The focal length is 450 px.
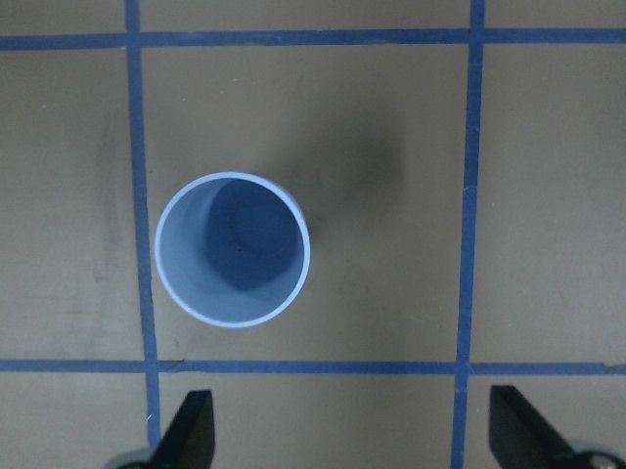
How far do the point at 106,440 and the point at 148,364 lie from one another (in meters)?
0.07

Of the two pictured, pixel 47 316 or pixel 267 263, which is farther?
pixel 47 316

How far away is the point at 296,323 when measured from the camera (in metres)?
0.34

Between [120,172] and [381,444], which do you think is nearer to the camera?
[120,172]

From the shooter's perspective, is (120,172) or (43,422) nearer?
(120,172)

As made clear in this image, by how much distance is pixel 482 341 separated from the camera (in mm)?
342

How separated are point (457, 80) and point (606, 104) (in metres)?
0.11

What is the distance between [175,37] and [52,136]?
0.373ft

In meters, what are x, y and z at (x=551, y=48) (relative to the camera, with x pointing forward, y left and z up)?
(0.309, -0.161, 0.127)

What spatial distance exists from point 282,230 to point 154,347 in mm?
135

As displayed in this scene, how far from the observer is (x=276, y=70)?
1.035 ft

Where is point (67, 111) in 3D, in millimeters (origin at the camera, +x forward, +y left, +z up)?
(323, 176, 87)

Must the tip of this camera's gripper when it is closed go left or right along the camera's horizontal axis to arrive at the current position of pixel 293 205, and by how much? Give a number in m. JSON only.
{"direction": "left", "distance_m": 0.023}

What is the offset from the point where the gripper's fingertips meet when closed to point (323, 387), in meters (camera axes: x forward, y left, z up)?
(0.190, 0.005, -0.060)

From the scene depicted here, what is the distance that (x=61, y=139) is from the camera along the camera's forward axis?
32.6 cm

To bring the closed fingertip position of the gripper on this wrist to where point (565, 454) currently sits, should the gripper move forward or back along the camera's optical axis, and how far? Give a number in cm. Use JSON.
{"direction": "back", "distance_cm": 5.1}

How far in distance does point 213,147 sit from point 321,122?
0.257 ft

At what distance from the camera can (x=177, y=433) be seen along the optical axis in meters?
0.12

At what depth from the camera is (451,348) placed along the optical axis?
1.125 feet

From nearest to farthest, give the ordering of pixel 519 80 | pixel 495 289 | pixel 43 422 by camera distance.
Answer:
pixel 519 80, pixel 495 289, pixel 43 422

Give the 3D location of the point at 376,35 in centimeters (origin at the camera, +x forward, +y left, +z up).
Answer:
(31.1, -4.2, 13.6)

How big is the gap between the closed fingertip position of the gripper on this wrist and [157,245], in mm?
130

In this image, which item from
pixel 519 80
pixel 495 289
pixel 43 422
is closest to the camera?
pixel 519 80

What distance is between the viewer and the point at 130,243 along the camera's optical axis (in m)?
0.34

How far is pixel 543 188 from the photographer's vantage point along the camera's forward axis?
12.74 inches

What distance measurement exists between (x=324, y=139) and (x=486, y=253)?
0.14 meters

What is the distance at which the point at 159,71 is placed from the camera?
1.041 feet
